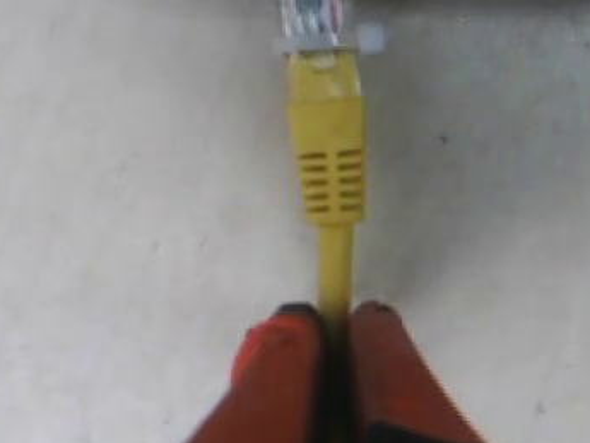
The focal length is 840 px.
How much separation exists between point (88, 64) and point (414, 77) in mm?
54

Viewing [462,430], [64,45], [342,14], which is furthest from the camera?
[64,45]

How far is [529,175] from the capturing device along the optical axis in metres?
0.14

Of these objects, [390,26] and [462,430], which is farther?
[390,26]

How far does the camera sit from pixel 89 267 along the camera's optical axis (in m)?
0.14

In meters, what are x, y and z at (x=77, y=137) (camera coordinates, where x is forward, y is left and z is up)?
(0.138, 0.035, 0.014)

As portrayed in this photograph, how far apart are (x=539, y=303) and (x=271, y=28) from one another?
0.211ft

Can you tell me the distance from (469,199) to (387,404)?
5.9cm

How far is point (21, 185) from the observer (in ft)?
0.46

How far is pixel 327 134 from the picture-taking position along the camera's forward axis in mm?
115

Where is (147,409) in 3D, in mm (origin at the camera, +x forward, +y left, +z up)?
(143, 24, -30)

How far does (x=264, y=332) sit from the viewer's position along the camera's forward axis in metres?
0.11

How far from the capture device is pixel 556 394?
14.4cm

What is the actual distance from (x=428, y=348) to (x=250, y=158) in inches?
1.71

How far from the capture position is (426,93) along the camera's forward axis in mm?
138

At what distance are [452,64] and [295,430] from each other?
0.247 ft

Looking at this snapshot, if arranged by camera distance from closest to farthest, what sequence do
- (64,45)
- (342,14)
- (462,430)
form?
1. (462,430)
2. (342,14)
3. (64,45)

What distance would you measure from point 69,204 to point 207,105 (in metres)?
0.03

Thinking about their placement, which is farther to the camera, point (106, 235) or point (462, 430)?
point (106, 235)

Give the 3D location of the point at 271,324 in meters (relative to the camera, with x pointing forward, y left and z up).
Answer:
(0.111, 0.003, -0.013)

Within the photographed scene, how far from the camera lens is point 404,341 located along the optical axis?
10.5 cm

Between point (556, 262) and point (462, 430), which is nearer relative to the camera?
point (462, 430)

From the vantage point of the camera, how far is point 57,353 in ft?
0.46
